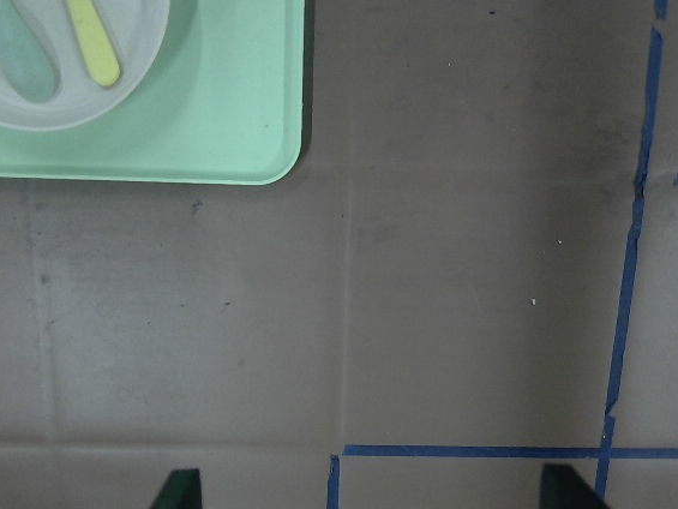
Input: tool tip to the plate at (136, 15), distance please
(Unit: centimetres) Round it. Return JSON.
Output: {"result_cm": 39}
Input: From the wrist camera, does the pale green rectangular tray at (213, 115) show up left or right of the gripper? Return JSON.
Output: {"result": "left"}
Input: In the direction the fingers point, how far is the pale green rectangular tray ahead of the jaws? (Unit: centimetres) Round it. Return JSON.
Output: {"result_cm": 28}
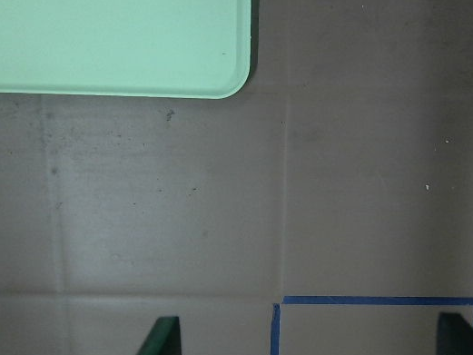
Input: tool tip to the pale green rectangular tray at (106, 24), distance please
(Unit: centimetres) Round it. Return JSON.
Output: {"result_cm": 37}
